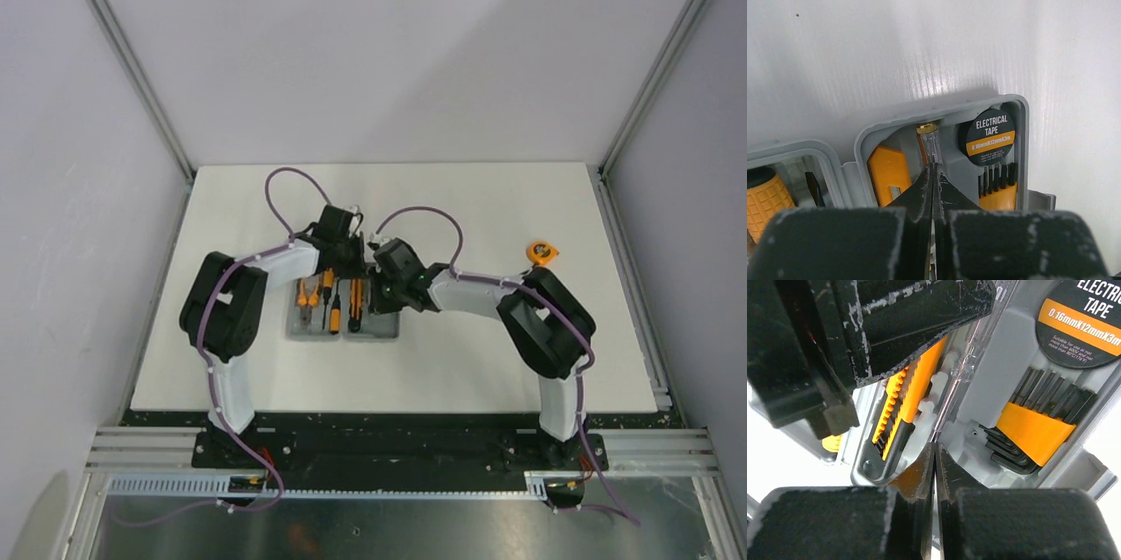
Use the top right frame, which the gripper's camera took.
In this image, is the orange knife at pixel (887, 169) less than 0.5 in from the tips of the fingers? No.
